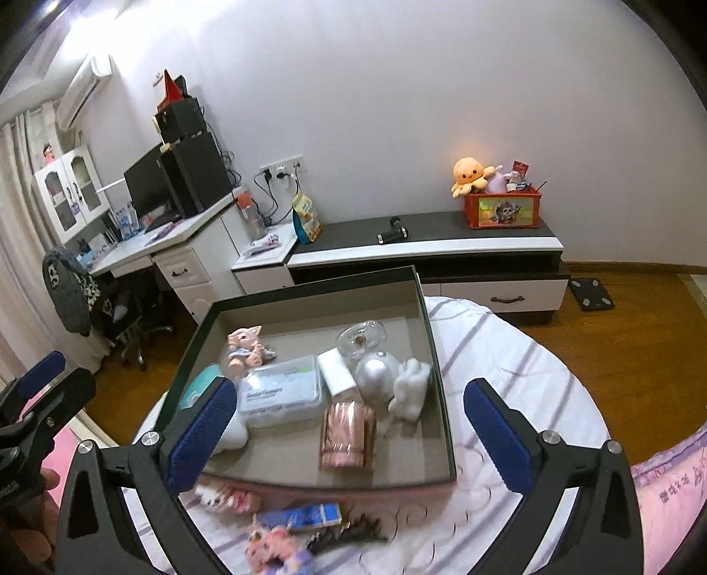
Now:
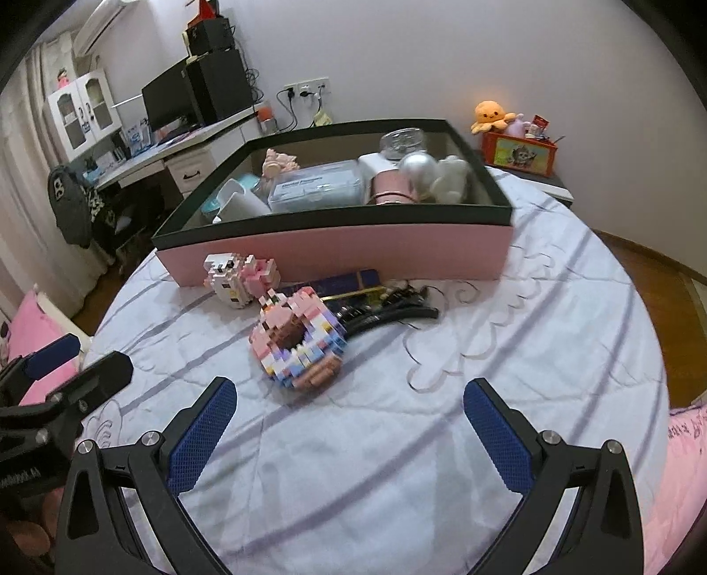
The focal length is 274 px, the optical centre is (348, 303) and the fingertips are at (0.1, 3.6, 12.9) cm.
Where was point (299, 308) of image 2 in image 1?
[276, 550]
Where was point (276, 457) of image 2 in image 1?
out of view
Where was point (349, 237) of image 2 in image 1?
[307, 495]
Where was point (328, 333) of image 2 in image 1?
[299, 569]
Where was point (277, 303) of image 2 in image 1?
[260, 540]
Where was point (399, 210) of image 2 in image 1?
[349, 478]
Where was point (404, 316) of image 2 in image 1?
[360, 539]
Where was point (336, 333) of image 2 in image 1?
[304, 567]
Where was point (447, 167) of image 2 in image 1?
[405, 386]
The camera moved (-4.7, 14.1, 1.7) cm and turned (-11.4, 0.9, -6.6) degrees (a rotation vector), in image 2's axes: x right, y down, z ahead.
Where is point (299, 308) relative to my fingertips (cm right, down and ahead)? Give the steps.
Same point in image 1: (276, 550)
Lens distortion: too large to triangulate
Estimated depth ≈ 14.6 cm
Right of the camera = (x - centre x) × depth / focal length = (299 - 348) × 14.6 / 274 = -2.6 cm
Down from the camera = (y - centre y) × depth / focal length = (308 - 303) × 14.6 / 274 = 0.3 cm
From the fingertips = (right, down, depth) - fingertips = (-2.6, 0.3, 14.6) - (0.1, 3.6, 12.9) = (-2.7, -3.3, 1.7) cm
Between the fingers? no
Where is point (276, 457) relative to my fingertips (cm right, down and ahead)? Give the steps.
Same point in image 1: out of view, so can't triangulate
Estimated depth ≈ 12.3 cm
Right of the camera ≈ -3.8 cm
Down from the camera ≈ 8.1 cm
From the fingertips = (right, down, depth) - fingertips = (-3.8, 8.1, 12.3) - (0.1, 3.6, 12.9) = (-3.9, 4.5, -0.6) cm
Between the fingers? no
